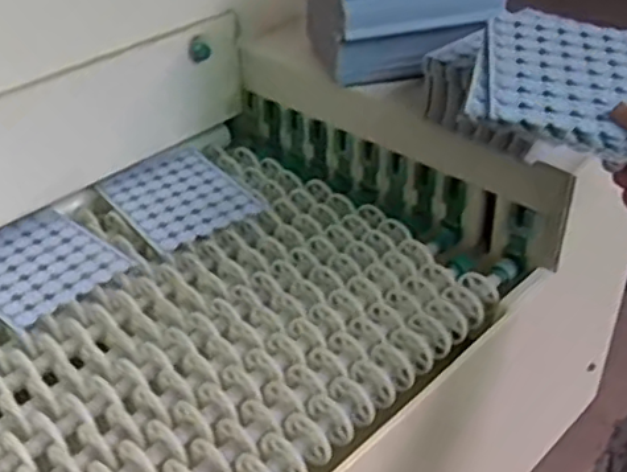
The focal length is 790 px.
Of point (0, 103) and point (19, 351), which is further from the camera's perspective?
point (0, 103)

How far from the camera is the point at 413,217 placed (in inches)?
31.10

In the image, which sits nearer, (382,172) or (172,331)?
(172,331)

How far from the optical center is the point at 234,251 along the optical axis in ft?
2.398

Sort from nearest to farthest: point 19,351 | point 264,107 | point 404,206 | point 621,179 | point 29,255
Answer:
point 621,179, point 19,351, point 29,255, point 404,206, point 264,107

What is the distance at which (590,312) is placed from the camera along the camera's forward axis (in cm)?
87.9

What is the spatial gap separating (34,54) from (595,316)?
0.677 m

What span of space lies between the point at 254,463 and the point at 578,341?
529 millimetres

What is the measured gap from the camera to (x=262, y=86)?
87.1 cm

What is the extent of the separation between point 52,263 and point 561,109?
0.452 metres

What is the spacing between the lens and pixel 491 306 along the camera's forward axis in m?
0.675

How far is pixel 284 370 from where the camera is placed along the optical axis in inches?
23.78

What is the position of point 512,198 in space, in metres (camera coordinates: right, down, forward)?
(0.176, -0.033, 0.691)

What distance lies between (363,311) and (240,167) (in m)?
0.268

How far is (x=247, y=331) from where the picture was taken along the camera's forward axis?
2.103ft

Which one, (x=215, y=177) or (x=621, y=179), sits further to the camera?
(x=215, y=177)

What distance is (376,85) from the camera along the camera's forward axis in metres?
0.775

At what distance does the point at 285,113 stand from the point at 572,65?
35.8cm

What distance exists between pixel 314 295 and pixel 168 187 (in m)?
0.225

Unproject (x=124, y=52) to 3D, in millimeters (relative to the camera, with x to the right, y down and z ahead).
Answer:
(-184, -179, 779)

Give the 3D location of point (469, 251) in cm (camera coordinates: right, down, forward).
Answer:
(15.1, 1.5, 75.7)

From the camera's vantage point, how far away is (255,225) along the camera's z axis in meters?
0.757

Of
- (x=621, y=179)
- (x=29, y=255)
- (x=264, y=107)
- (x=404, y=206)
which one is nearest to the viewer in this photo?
(x=621, y=179)
